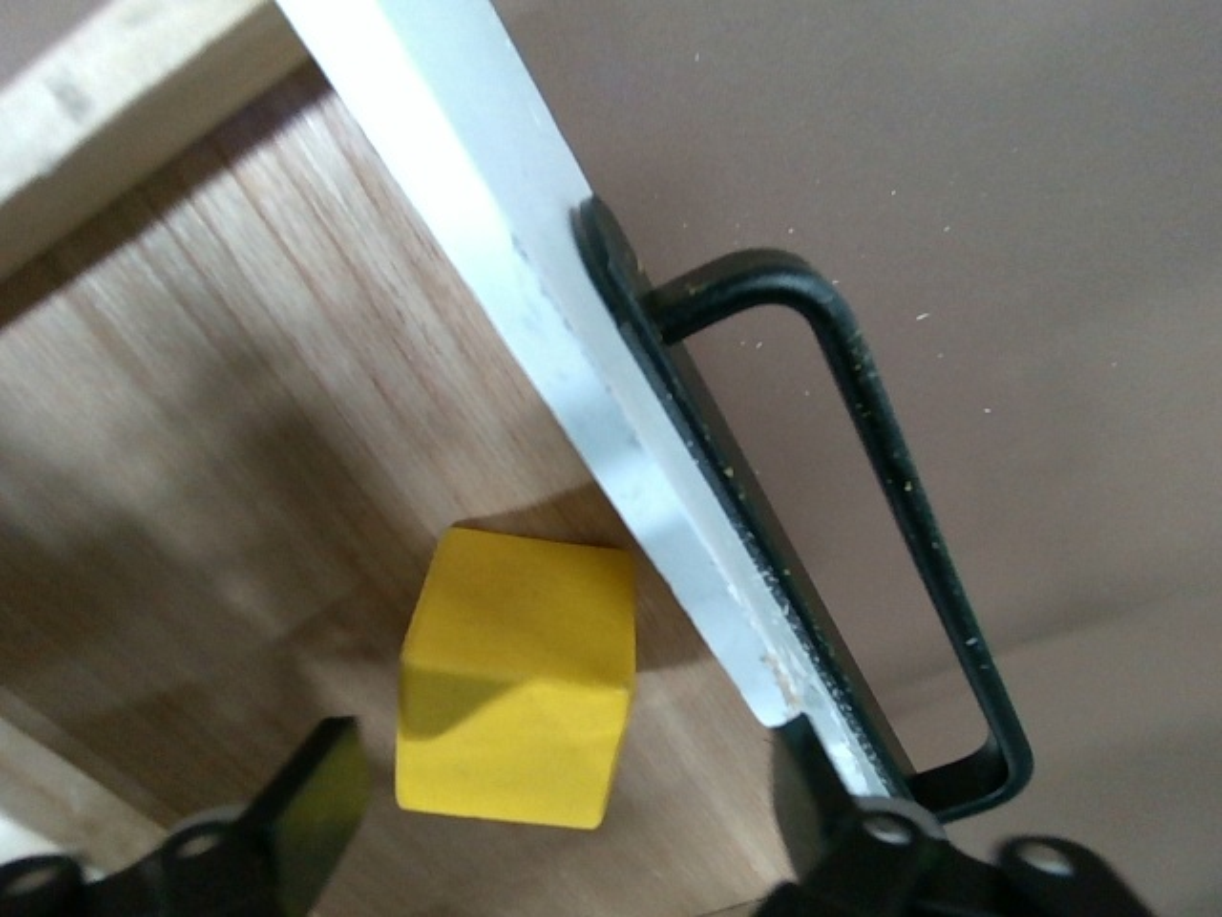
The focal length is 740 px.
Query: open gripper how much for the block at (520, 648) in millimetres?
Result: 48 millimetres
